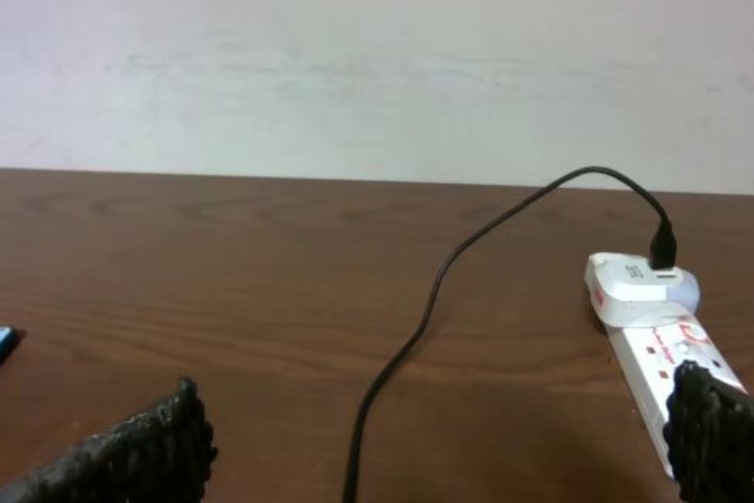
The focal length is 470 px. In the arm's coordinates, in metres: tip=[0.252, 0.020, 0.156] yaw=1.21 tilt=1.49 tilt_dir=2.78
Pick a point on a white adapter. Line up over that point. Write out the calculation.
White adapter: at (642, 298)
Going straight down, the gripper lands: below the picture
Offset right in the picture ≈ 0.149 m
Offset up in the picture ≈ 0.198 m
Picture right, in the arm's axes = (cos(yaw), sin(yaw)) = (cos(1.21), sin(1.21)) = (0.353, 0.936)
Picture up, in the arm's axes = (-sin(yaw), cos(yaw)) = (-0.936, 0.353)
Move = offset right × picture right + offset up × picture up = 0.149 × (0.353, 0.936) + 0.198 × (-0.936, 0.353) = (-0.133, 0.209) m
Goal = tip + move = (0.252, 0.020) + (-0.133, 0.209) = (0.119, 0.229) m
Distance to move = √((-0.133)² + 0.209²) = 0.248 m
Already lined up (within 0.02 m)? 0.248 ≥ 0.02, so no
